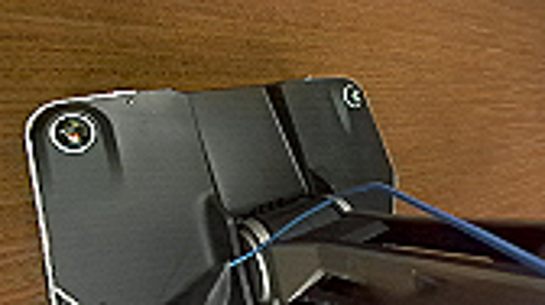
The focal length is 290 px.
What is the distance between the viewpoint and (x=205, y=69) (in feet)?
2.213

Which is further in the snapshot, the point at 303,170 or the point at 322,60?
the point at 322,60

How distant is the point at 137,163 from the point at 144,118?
7.4cm

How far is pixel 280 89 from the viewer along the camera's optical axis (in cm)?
59.8

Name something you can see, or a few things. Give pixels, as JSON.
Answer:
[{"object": "thin blue cable", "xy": [436, 209]}]

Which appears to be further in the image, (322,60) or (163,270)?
(322,60)

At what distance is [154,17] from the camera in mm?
747

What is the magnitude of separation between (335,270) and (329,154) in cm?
31.7

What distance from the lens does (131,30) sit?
2.306ft

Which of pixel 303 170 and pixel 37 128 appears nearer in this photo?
pixel 37 128

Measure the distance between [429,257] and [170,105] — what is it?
1.378 feet

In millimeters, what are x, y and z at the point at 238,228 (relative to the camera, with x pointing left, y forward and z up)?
(49, 426, -110)

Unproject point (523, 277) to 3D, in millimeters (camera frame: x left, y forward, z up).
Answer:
(-148, 173, -74)

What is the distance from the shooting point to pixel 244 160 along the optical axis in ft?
1.792

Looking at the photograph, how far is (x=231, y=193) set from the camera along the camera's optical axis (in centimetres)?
51.3

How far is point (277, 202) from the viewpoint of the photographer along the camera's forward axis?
0.545 metres

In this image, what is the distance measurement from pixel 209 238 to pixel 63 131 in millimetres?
248

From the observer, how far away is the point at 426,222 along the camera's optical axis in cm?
33.0
